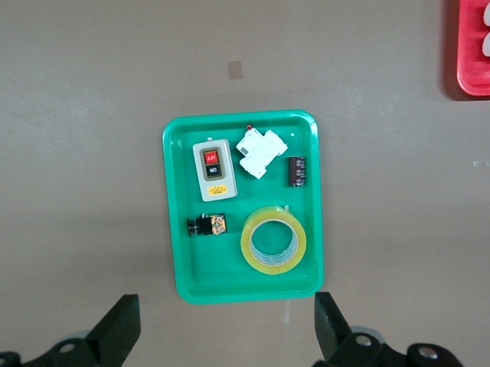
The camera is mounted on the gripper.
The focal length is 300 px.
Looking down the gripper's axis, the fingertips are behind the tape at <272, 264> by 33.5 centimetres.
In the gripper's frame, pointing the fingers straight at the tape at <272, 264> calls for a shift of 5.3 centimetres to the right and 10.0 centimetres down.
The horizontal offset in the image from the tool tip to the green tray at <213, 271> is 5.4 centimetres to the left.
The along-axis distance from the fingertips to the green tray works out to 37.9 centimetres.
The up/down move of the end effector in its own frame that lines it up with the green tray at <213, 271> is 13.0 centimetres down.
